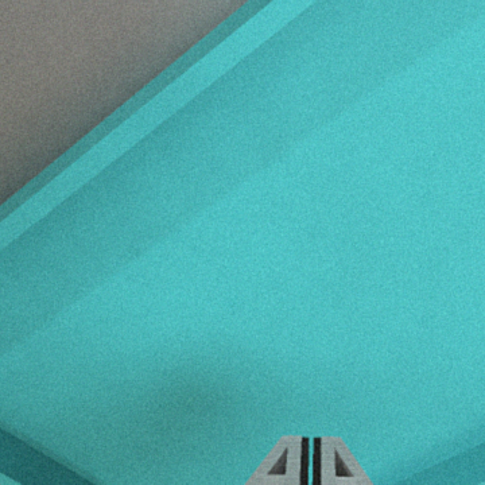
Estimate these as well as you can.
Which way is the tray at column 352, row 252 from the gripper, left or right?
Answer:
right
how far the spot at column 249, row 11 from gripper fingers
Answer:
Estimated at 91 mm.
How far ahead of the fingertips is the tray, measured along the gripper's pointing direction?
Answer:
Approx. 53 mm.
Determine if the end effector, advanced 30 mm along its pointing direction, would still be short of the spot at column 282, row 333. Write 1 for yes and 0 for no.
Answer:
1
